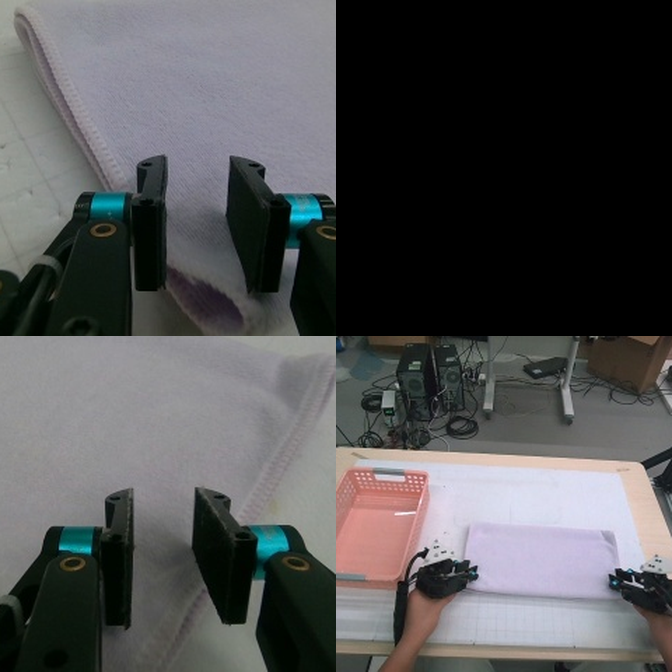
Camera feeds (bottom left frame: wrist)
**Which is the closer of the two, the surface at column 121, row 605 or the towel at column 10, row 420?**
The nearer one is the surface at column 121, row 605.

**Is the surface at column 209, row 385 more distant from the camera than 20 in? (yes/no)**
no

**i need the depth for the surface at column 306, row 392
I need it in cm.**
It's roughly 18.7 cm from the lens.

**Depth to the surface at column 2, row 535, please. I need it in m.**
It's 0.128 m away.

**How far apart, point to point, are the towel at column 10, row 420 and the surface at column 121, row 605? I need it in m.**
Close to 0.143 m.

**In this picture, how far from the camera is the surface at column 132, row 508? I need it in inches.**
Roughly 3.7 in from the viewpoint.

